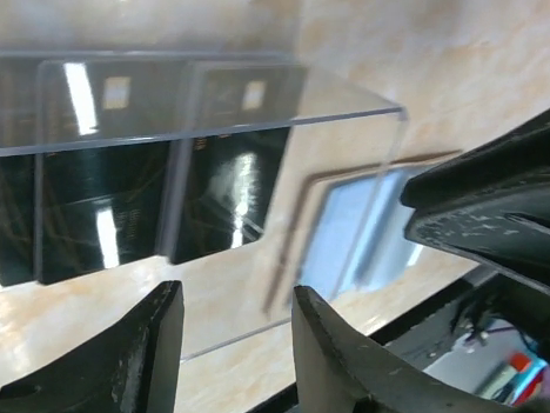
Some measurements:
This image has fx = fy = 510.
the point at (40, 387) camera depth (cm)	7.1
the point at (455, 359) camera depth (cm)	68.3
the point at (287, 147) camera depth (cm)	25.2
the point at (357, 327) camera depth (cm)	43.4
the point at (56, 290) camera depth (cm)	20.5
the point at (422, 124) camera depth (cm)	32.3
